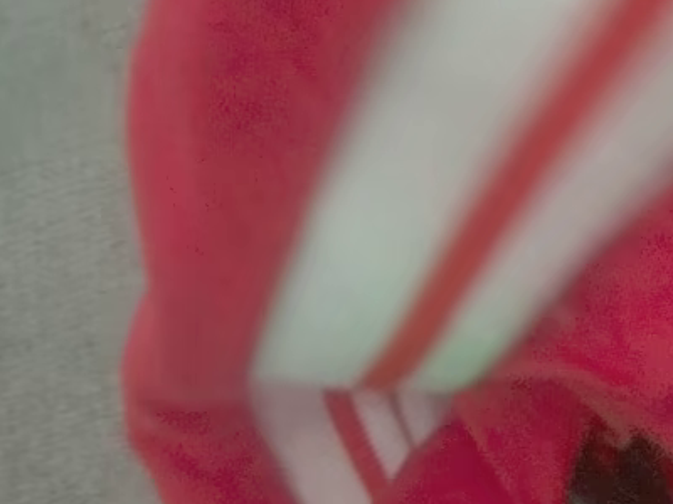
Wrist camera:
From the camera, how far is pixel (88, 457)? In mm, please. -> Estimated at 189 mm.
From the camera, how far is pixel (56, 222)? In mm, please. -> Estimated at 206 mm.
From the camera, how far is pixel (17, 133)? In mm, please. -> Estimated at 217 mm.
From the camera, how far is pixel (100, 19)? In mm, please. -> Estimated at 219 mm.
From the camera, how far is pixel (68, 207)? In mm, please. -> Estimated at 207 mm.
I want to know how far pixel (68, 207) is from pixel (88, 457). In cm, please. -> Straight line: 5.7 cm.
